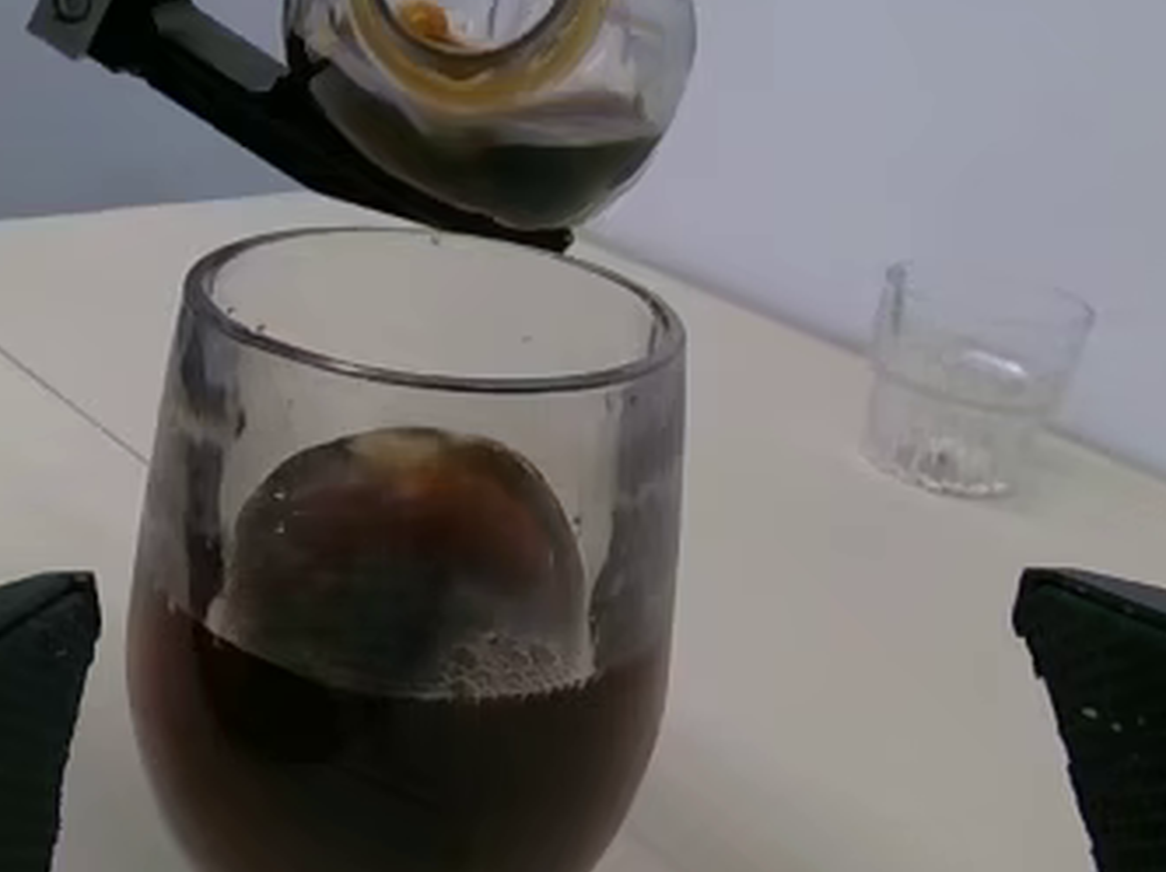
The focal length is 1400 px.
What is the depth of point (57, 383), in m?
0.572
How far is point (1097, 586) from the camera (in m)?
0.094
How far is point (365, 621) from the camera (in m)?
0.156
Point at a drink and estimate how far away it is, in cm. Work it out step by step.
Pixel: (386, 831)
Opposite edges: (149, 766), (622, 822)
Size in the image = √((622 - 149)² + (822 - 766)²) = 476 px
Real size ≈ 6.0 cm
Depth = focal length × real size / size in the image = 1400 × 6.0 / 476 = 17.6 cm
